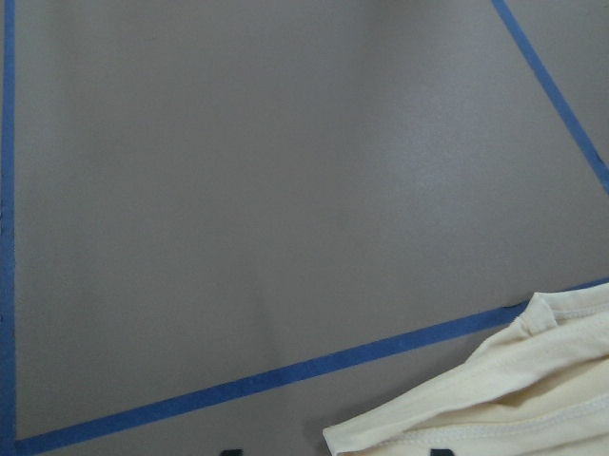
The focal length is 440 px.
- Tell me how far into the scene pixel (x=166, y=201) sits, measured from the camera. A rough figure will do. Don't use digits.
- thirty-one centimetres
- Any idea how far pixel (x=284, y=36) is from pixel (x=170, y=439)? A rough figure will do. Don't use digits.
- thirty centimetres
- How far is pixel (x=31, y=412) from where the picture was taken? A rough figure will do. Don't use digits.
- twenty-six centimetres
